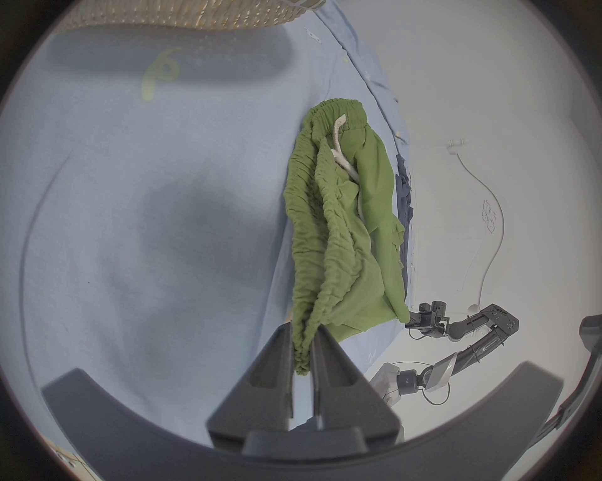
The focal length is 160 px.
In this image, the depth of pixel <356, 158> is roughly 14.8 centimetres.
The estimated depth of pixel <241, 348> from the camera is 9.1 centimetres.
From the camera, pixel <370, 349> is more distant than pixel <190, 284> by 22.2 centimetres.
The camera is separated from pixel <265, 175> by 11.4 centimetres.
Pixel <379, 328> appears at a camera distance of 34.0 centimetres.
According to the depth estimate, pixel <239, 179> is 9.8 centimetres from the camera.
